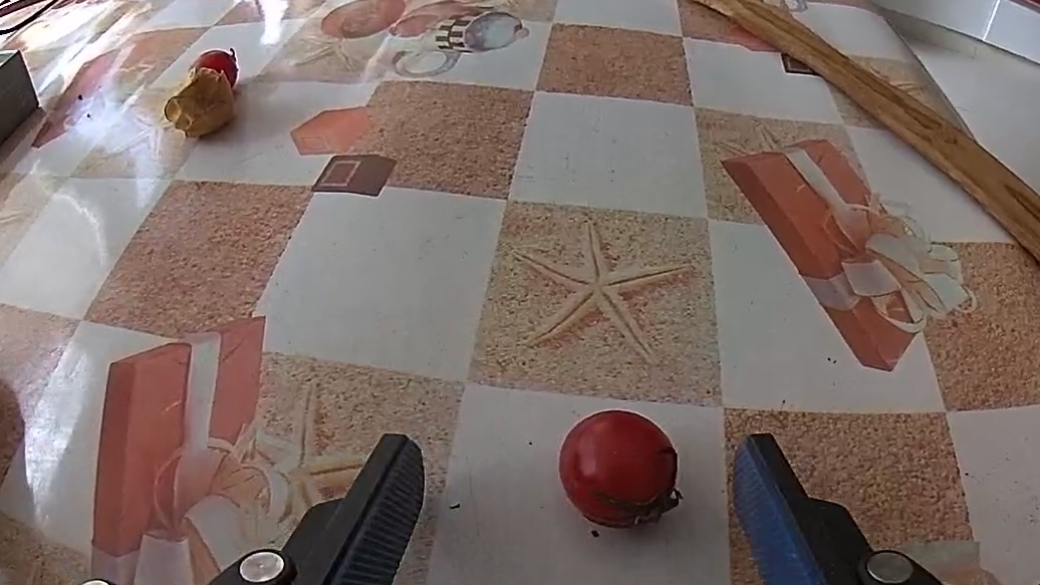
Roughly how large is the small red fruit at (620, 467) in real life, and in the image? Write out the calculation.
True span: about 2.2 cm
Edge pixels: (559, 471), (676, 465)
Span in the image = sqrt((676 - 559)^2 + (471 - 465)^2) = 117 px
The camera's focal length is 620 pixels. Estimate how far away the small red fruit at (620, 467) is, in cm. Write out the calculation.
Depth = focal length * true span / span in the image = 620 * 2.2 / 117 = 11.7 cm
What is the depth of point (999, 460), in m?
0.130
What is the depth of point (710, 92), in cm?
23.7
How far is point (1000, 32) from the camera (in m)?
1.525
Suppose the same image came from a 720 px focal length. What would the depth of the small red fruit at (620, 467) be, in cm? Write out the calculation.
Depth = focal length * true span / span in the image = 720 * 2.2 / 117 = 13.5 cm
